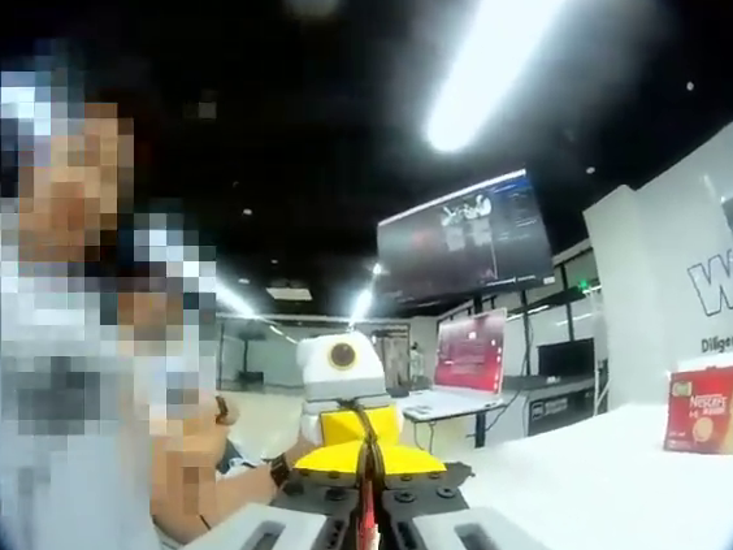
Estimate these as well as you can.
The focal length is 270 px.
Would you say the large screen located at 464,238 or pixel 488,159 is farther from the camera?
pixel 488,159
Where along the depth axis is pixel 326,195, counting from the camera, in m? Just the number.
2.73
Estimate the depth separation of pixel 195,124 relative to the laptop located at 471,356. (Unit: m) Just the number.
0.97
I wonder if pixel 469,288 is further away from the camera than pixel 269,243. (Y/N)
N.
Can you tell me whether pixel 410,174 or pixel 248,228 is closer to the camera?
pixel 410,174
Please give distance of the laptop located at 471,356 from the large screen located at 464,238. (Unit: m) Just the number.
0.35
